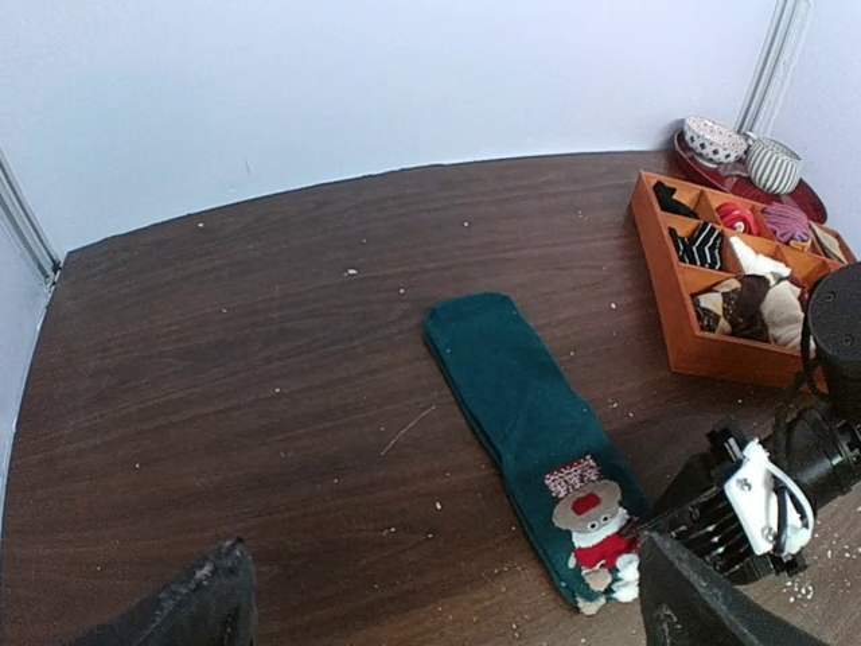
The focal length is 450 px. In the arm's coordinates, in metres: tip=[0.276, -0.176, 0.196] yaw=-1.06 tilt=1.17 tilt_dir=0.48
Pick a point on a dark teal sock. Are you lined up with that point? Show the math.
Dark teal sock: pixel (533, 424)
Spot straight below the gripper: (428, 630)
Offset right in the image ≈ 0.071 m
Offset up in the image ≈ 0.138 m
Image right, in the arm's axes = (cos(yaw), sin(yaw)) = (cos(-1.06), sin(-1.06)) = (0.489, -0.872)
Image up, in the arm's axes = (-sin(yaw), cos(yaw)) = (0.872, 0.489)
Move = offset right × image right + offset up × image up = 0.071 × (0.489, -0.872) + 0.138 × (0.872, 0.489) = (0.155, 0.006) m
Goal = tip + move = (0.276, -0.176) + (0.155, 0.006) = (0.431, -0.170) m
Distance to move = √(0.155² + 0.006²) = 0.155 m
Lined up (within 0.02 m)? 0.155 ≥ 0.02, so no
